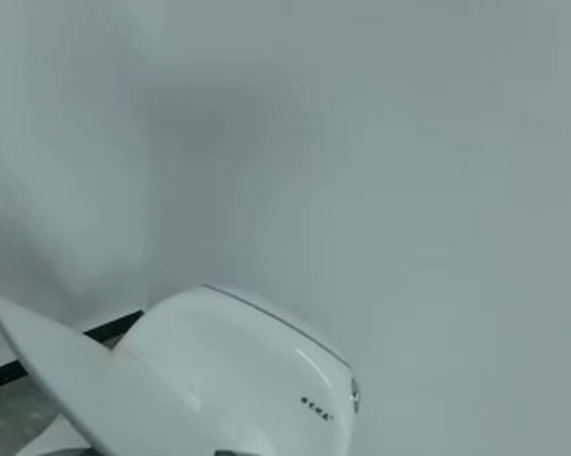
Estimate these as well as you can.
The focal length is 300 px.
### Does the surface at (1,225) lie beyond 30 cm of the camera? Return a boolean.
True

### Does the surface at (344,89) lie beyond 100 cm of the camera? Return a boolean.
False

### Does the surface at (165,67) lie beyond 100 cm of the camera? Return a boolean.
False

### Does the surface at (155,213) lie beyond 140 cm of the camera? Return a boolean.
False

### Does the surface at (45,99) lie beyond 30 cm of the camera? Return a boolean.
True

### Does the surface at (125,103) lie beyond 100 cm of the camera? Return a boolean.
False

